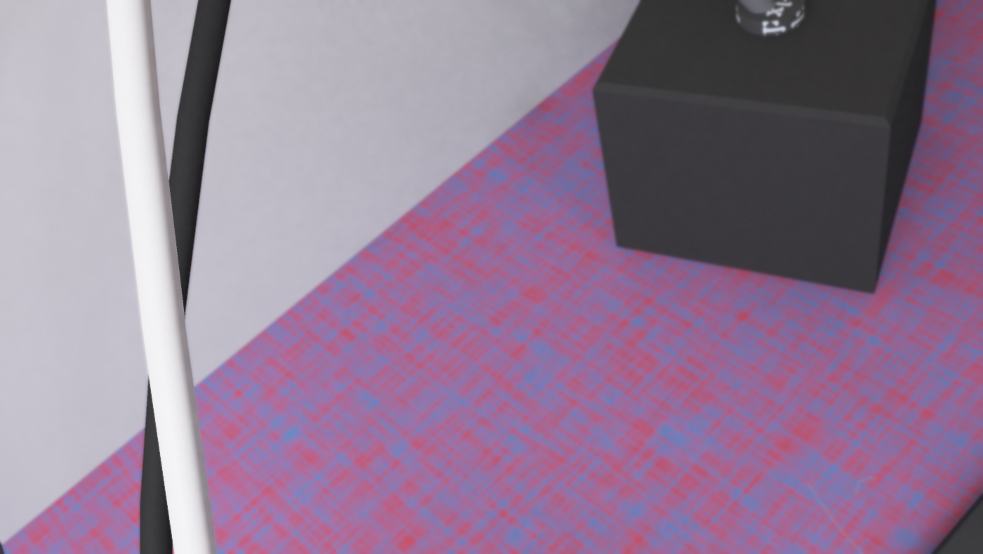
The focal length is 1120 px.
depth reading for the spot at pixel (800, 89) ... 332 mm
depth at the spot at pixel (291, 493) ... 365 mm
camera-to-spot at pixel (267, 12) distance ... 353 mm
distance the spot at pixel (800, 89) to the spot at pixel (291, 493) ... 203 mm
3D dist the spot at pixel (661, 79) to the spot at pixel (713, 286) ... 80 mm
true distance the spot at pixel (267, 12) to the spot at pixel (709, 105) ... 140 mm
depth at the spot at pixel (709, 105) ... 338 mm
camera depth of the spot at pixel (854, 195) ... 342 mm
